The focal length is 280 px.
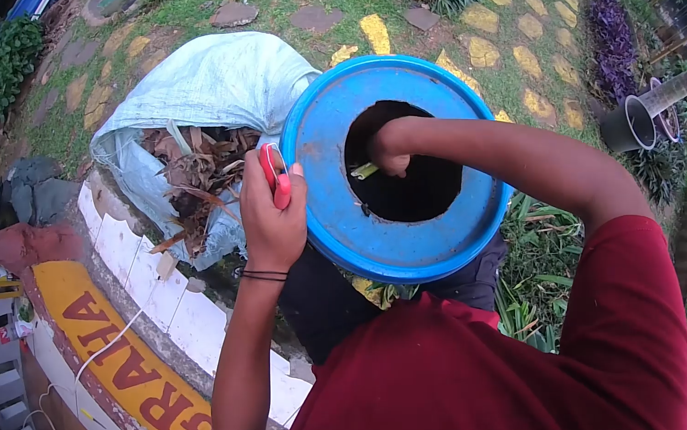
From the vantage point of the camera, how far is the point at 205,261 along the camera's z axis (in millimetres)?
605

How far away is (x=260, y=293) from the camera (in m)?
0.30

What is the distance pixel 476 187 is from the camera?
34.7 cm

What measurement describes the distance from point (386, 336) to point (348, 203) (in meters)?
0.20

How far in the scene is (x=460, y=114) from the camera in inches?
14.30

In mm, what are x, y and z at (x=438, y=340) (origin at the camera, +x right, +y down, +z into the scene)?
(116, 154, 309)

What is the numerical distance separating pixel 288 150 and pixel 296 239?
0.10m

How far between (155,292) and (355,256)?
3.425ft

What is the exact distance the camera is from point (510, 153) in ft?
0.73

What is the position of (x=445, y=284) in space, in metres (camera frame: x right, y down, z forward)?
(0.217, 0.148, 0.561)

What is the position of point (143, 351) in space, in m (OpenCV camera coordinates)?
(-0.849, 0.546, 0.848)

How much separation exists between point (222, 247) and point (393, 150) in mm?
442

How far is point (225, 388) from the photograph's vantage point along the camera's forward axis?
0.945 feet

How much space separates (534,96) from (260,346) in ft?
5.59

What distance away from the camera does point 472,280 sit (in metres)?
0.54

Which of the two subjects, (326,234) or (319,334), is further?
(319,334)

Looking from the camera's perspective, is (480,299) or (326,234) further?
(480,299)

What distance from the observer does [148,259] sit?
954 mm

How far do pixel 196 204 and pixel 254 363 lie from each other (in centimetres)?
40.2

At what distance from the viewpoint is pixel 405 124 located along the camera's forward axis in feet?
1.04
